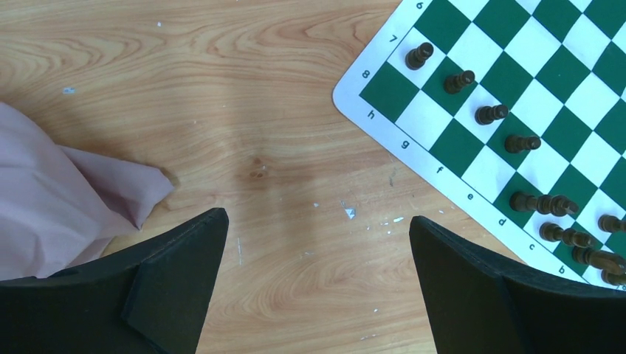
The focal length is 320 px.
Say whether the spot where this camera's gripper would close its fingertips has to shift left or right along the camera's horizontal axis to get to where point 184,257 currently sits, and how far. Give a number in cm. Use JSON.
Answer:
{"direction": "left", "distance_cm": 4.3}

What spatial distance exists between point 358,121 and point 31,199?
0.21 m

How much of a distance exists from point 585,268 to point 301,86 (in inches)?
11.98

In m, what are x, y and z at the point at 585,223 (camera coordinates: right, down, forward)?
(0.244, 0.039, 0.287)

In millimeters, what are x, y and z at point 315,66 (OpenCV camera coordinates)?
(-2, -92, 257)

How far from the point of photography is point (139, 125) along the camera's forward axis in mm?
243

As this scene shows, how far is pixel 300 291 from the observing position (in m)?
0.26

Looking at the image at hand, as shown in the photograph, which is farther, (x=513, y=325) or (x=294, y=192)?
(x=294, y=192)

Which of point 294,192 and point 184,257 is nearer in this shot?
point 184,257

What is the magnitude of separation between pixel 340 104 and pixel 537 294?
215 mm

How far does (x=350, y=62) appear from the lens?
0.26 m

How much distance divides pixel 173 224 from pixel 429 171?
212 millimetres

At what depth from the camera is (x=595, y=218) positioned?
288 millimetres

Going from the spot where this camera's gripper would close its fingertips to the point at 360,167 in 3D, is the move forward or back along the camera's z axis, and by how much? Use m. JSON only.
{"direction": "forward", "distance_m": 0.114}

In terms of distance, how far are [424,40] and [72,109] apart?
0.28m

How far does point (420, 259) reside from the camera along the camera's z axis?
0.13m

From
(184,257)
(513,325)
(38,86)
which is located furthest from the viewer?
(38,86)

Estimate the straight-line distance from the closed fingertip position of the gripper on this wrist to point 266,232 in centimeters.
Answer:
11.8

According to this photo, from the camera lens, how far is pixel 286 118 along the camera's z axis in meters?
0.26

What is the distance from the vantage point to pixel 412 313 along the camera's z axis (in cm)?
27.3

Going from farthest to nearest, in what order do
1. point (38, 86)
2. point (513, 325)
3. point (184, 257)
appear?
point (38, 86)
point (184, 257)
point (513, 325)

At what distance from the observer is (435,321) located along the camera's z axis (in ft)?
0.38

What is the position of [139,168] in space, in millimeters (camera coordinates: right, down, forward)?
(-132, -8, 233)

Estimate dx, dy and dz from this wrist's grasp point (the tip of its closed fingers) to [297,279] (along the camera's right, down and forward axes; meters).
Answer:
(-0.016, 0.063, 0.111)

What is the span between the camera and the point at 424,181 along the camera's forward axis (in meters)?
0.27

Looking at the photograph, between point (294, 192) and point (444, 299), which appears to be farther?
point (294, 192)

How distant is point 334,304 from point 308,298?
0.02m
